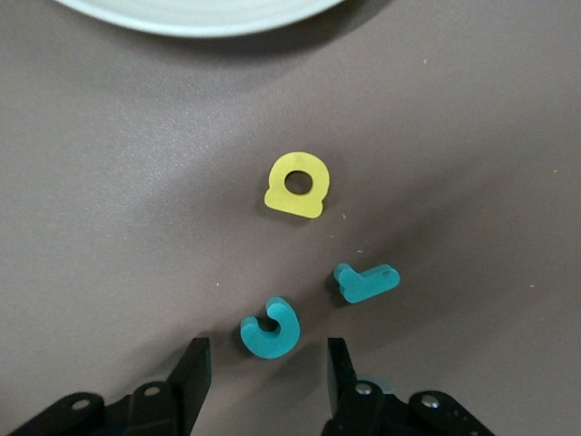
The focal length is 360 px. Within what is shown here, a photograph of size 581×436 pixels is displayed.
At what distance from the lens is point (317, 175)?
0.489ft

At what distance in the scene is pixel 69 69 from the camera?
14.3 cm

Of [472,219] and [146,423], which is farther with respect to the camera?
[472,219]

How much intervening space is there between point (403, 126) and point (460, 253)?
0.209ft

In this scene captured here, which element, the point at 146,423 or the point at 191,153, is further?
the point at 191,153

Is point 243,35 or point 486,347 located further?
point 486,347

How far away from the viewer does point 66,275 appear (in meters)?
0.151

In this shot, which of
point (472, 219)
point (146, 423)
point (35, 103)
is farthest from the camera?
point (472, 219)

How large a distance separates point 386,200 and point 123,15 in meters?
0.122

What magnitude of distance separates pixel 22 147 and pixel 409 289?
0.572 ft

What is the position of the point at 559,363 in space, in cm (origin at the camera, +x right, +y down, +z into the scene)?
(13.2, 7.1, 17.6)

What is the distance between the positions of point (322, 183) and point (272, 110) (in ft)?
0.121

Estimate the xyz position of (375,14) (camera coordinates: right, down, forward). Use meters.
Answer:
(0.035, -0.084, 0.149)

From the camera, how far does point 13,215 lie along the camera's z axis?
14.7 centimetres

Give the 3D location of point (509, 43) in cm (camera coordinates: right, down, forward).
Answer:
(9.5, -7.6, 15.6)

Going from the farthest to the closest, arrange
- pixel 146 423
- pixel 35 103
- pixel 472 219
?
pixel 472 219 → pixel 35 103 → pixel 146 423

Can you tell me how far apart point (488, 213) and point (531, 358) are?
0.076 meters

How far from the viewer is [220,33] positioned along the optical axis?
124 millimetres

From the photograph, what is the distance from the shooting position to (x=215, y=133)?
0.492ft

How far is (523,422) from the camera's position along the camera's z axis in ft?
0.583

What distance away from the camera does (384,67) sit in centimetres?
15.2

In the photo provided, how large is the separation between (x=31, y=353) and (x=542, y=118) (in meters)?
0.246

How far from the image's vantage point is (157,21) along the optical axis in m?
0.126
